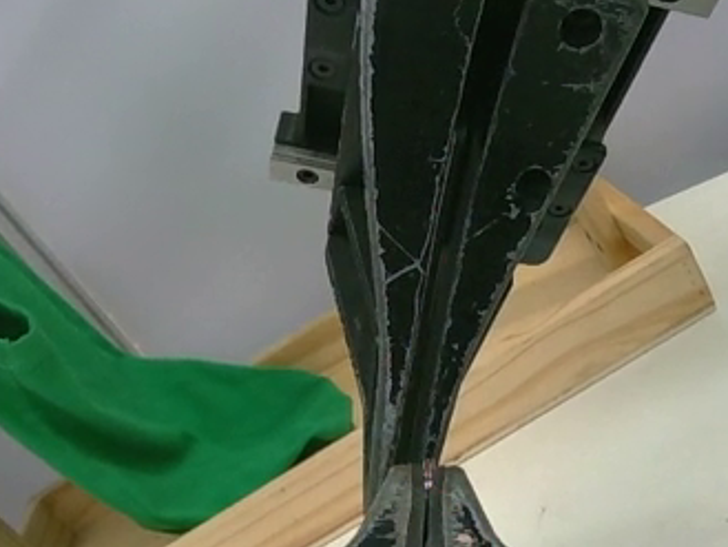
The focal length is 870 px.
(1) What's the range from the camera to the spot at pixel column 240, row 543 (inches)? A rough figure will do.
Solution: 21 inches
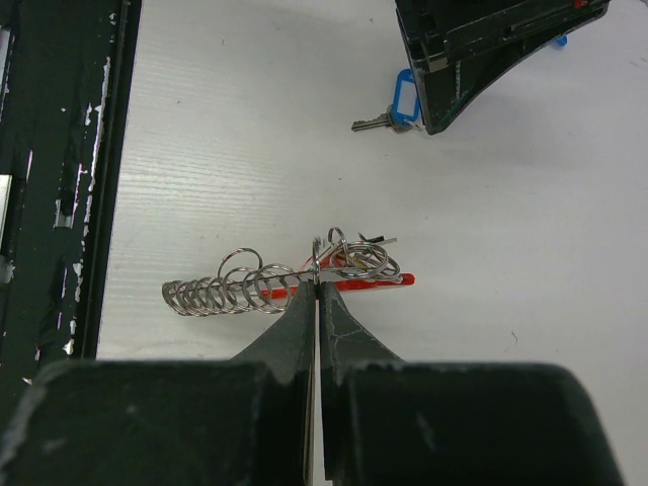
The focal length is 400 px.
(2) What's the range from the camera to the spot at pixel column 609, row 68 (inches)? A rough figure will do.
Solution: 15 inches
